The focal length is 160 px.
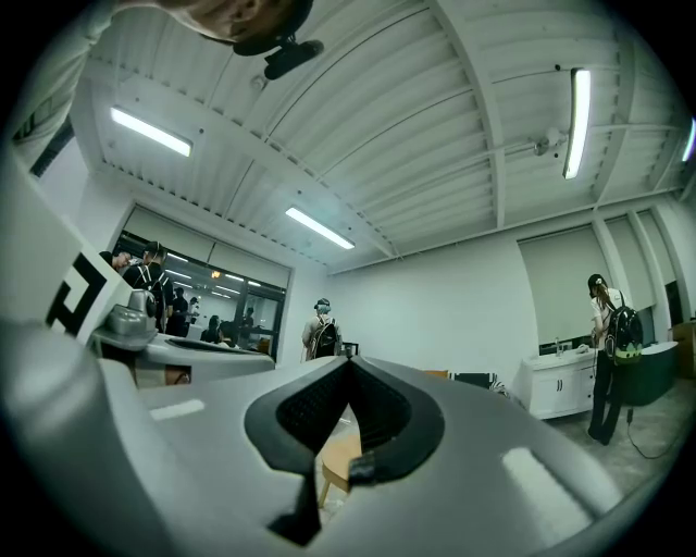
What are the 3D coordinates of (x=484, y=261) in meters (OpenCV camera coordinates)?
(2.031, -0.239, 2.108)

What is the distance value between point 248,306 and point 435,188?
382.5 cm

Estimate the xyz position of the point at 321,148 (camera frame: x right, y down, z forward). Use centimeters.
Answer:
(-31.0, -132.3, 142.2)

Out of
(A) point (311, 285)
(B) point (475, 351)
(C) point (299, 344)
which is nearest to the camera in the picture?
(B) point (475, 351)

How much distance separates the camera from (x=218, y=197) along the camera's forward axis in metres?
2.036

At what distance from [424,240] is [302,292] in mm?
2787

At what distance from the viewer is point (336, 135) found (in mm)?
1285

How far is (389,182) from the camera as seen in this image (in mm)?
1770

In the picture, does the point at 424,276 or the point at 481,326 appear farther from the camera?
the point at 424,276

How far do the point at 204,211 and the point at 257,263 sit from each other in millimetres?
1460

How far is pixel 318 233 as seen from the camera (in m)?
2.948

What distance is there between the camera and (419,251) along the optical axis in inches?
114.93

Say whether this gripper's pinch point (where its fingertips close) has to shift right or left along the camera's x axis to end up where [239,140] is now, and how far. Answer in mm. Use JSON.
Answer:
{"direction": "left", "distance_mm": 1075}

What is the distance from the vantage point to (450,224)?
7.646 feet

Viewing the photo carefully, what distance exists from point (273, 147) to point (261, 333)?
3.287 meters

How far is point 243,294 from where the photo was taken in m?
2.988

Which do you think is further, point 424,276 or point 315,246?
point 315,246

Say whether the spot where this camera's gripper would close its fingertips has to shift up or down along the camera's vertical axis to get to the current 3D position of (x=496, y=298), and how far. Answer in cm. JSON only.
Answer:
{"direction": "down", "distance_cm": 24.9}

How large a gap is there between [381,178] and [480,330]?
239.9cm

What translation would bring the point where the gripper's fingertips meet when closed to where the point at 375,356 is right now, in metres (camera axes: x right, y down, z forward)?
(0.457, 1.418, 2.762)

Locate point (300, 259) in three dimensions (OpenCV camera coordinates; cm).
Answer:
(-120.5, -42.2, 378.5)

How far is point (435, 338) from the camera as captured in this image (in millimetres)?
2301

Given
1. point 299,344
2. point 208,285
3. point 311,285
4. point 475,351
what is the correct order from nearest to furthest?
point 475,351
point 208,285
point 299,344
point 311,285

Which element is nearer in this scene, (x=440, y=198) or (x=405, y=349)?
(x=440, y=198)

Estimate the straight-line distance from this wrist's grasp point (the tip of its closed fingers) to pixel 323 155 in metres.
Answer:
1.956

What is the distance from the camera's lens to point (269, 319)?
335.0 cm

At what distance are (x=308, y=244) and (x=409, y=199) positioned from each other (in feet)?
5.538
